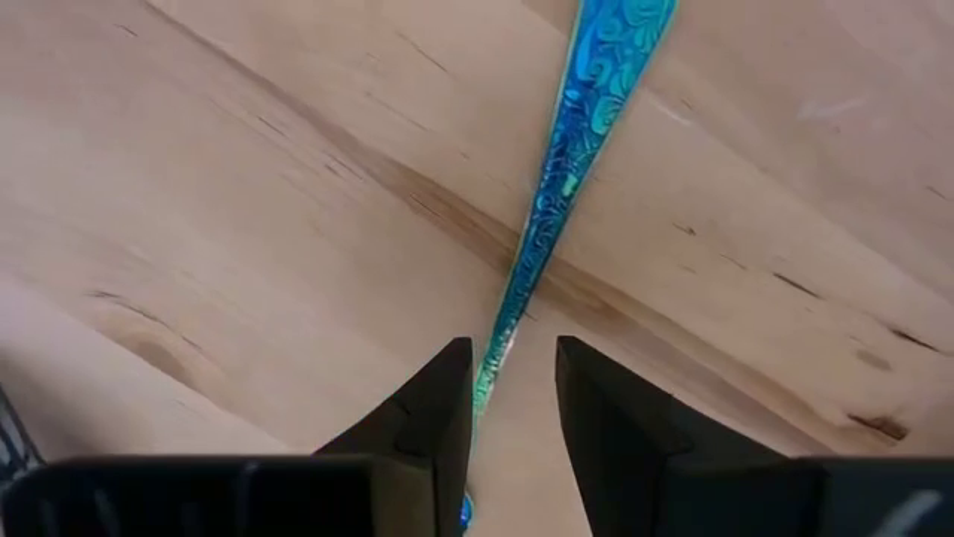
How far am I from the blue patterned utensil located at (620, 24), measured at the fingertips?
74 mm
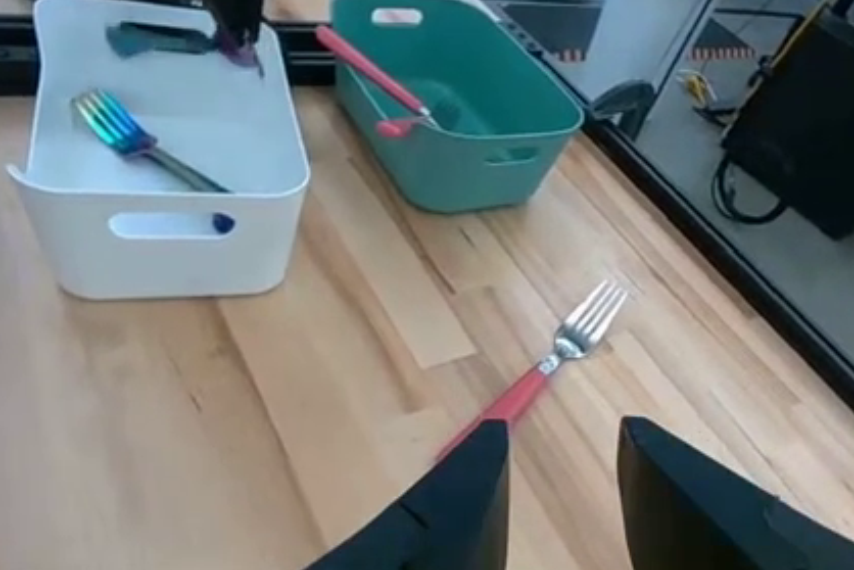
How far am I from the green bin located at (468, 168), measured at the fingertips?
384 mm
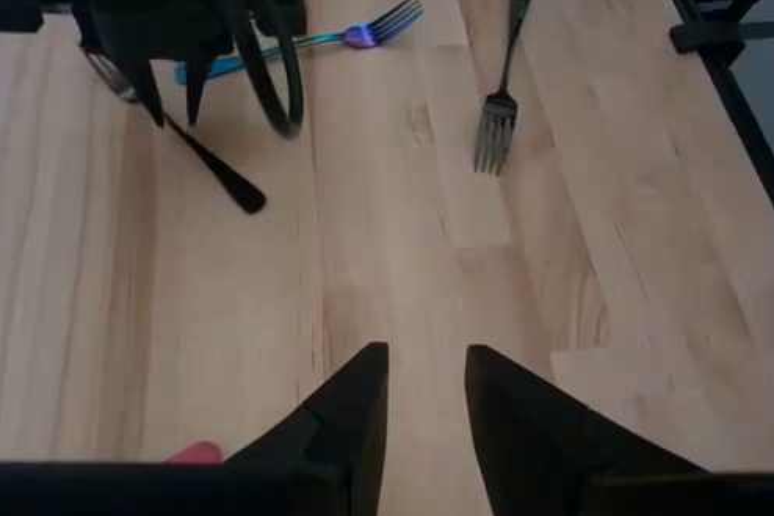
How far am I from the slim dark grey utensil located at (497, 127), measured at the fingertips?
314 mm
